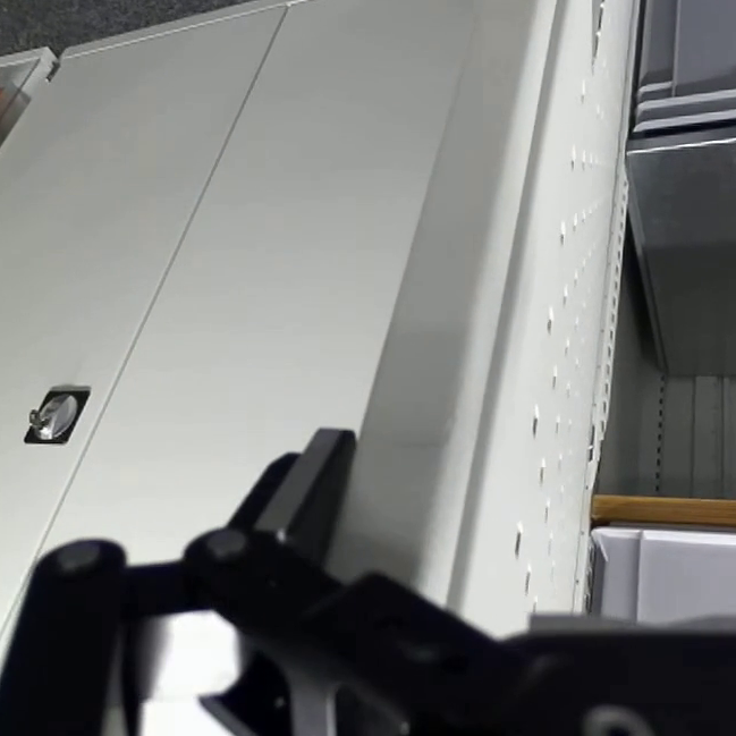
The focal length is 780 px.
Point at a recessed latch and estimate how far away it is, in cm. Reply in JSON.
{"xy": [55, 415], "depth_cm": 114.7}
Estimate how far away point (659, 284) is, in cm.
127.5
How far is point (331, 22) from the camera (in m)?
1.486
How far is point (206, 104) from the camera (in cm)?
148.5
